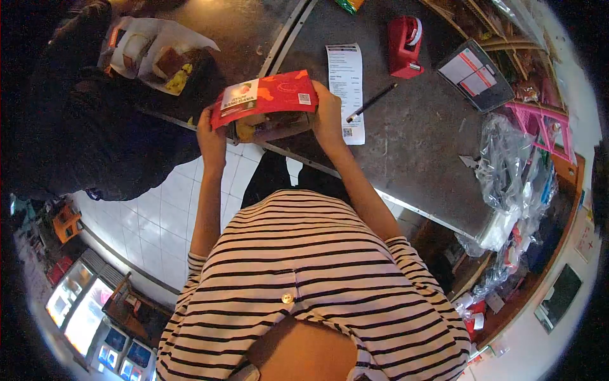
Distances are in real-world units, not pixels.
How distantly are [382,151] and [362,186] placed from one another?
190 mm

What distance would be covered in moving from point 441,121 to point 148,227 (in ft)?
7.234

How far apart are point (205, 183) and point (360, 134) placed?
35.0 cm

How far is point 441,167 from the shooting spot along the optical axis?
498 mm

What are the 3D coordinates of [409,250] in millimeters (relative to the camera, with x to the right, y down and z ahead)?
(164, 100, 282)

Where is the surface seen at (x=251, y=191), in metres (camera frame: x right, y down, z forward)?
(-0.170, 0.005, 0.558)

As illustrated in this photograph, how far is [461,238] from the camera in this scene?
0.783 m

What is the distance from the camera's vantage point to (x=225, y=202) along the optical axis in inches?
52.37

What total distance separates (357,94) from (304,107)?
198mm

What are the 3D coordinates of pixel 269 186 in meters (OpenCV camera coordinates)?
(-0.130, -0.009, 0.624)

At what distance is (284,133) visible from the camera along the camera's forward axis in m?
0.398

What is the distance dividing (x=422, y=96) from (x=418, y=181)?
0.241m

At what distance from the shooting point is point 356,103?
1.361ft

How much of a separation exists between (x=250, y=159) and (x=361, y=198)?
1.016 m

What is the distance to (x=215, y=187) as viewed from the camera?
0.308m

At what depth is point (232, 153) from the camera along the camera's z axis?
3.945 feet

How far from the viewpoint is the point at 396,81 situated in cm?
40.0

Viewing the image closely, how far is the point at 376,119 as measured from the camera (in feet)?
1.418
